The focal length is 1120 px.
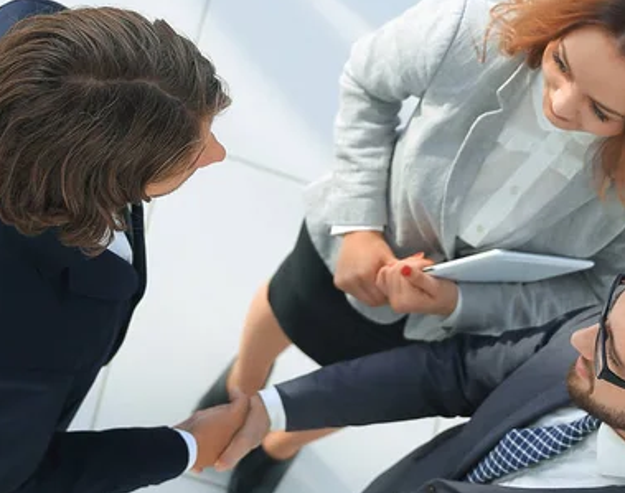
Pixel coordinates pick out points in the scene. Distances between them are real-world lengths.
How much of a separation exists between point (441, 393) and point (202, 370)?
95cm

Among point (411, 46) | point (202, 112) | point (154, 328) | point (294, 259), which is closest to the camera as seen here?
point (202, 112)

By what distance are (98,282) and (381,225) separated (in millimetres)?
626

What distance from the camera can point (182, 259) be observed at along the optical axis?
9.26 ft

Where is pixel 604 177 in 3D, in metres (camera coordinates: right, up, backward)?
(0.45, 0.11, -1.74)

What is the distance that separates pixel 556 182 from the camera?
1776 mm

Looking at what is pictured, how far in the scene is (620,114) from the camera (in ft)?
5.44

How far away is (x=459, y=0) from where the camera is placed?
70.0 inches

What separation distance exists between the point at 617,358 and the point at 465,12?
59 cm

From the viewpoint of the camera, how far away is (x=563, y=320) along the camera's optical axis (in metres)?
1.84

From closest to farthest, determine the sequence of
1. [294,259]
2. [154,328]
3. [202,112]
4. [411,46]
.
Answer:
1. [202,112]
2. [411,46]
3. [294,259]
4. [154,328]

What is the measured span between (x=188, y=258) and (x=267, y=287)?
53 centimetres

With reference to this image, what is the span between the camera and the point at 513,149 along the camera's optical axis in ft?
5.80

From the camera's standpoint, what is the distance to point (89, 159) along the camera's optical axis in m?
1.34

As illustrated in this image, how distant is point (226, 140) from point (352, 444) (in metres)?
0.86

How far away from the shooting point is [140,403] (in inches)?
106

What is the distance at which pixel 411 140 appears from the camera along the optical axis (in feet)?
6.15

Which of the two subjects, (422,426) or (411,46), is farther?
(422,426)

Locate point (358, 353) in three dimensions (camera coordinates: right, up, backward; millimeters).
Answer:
(93, -217, -2250)

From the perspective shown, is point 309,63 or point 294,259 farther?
point 309,63

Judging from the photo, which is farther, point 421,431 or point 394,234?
point 421,431

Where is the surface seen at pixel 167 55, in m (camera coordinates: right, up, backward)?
(-0.18, 0.24, -1.42)

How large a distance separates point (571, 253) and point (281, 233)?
1134 mm
